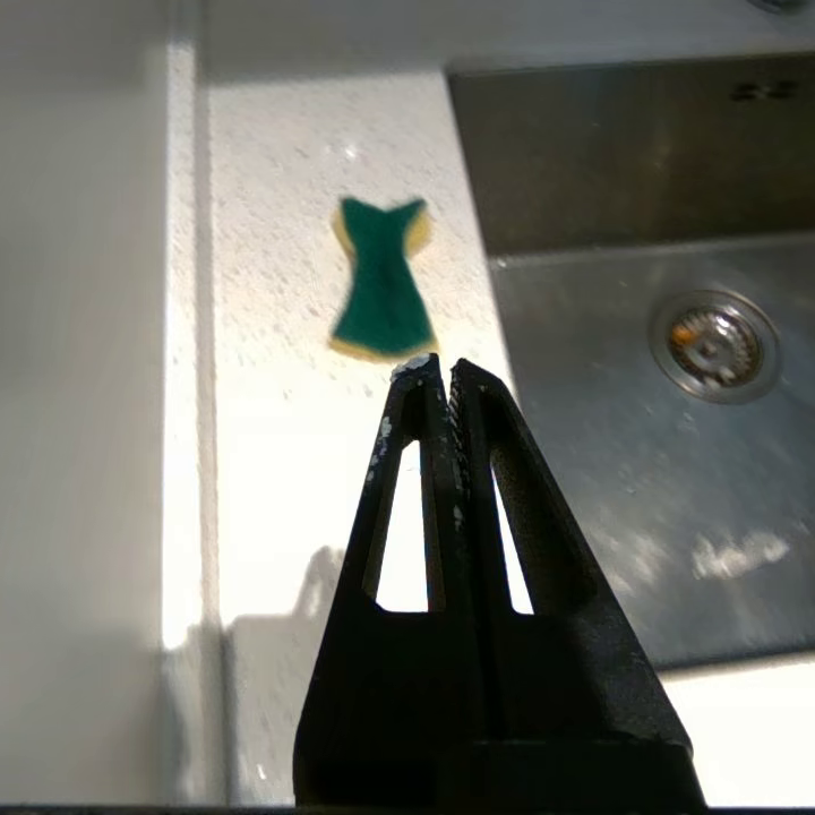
- Please provide the camera-relative position of the drain as an (x, y, z) triple in mm, using the convention x right, y down, z forward.
= [298, -75, 650]
- Hey, could you tell me where the sponge sits relative to the gripper camera? Give me x, y, z in mm, with the axes defined as x right, y down, z forward.
= [3, -46, 381]
